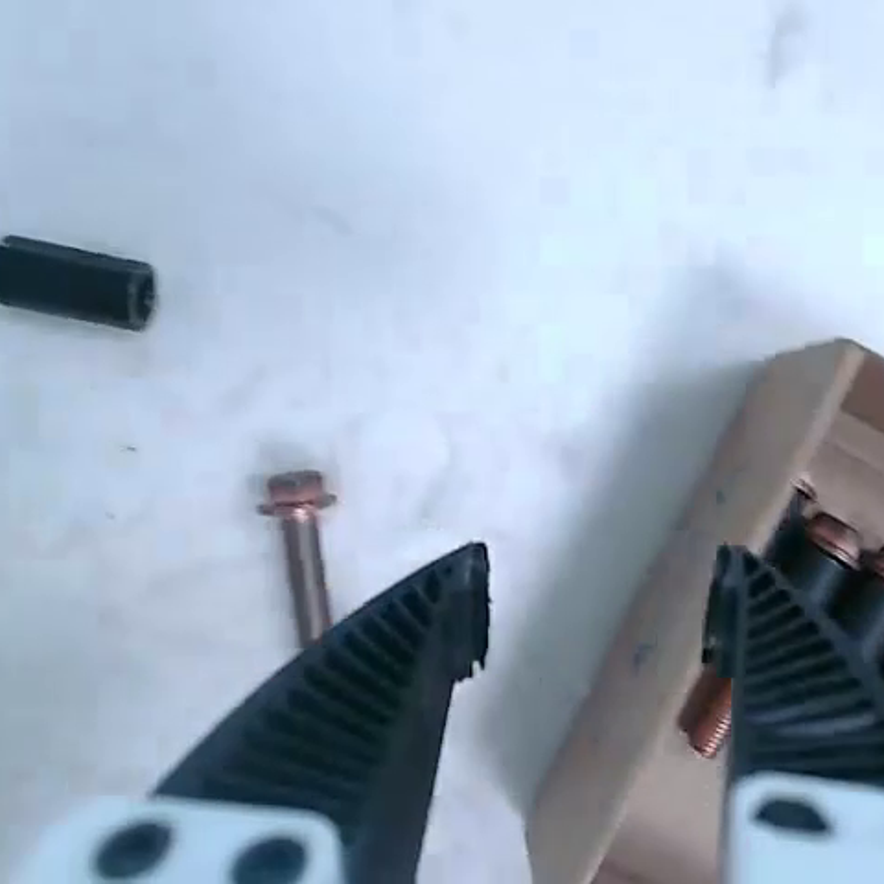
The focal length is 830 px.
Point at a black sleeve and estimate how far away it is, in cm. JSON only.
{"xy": [72, 284], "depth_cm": 20.1}
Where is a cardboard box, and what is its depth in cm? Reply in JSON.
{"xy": [651, 645], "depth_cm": 20.3}
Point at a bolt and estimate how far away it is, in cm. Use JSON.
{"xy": [297, 555], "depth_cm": 21.3}
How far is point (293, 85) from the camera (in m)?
0.222
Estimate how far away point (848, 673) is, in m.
0.097
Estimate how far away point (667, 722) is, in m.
0.180
